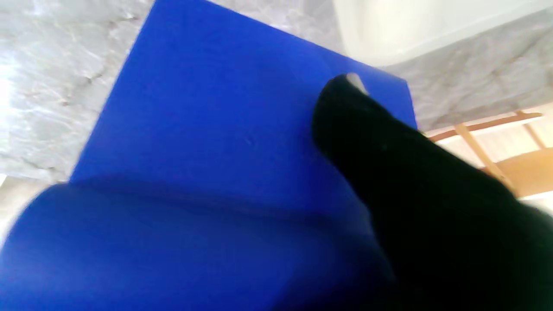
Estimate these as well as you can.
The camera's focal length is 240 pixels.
Compare the depth of pixel column 390, row 33 and pixel column 17, row 136; which is closer to the camera? Answer: pixel column 390, row 33
Compare the depth of pixel column 14, row 81 and pixel column 436, row 89; which is closer to the camera? Answer: pixel column 14, row 81
Compare the depth of pixel column 68, row 72 and pixel column 424, row 123; which is closer to the camera? Answer: pixel column 68, row 72
If I drew a straight line from pixel column 68, row 72 to pixel column 17, row 136, how long would it be (mm)? Number only. Answer: 151
what depth is pixel column 330, row 30 at
Give it in mm. Number only. Answer: 183
Using depth, how far is pixel column 436, row 89 from pixel column 14, row 81 (mm)? Number only. Answer: 416
What's the 3D distance pixel column 390, row 33 to pixel column 330, row 30 (mm)? Number only. Answer: 47
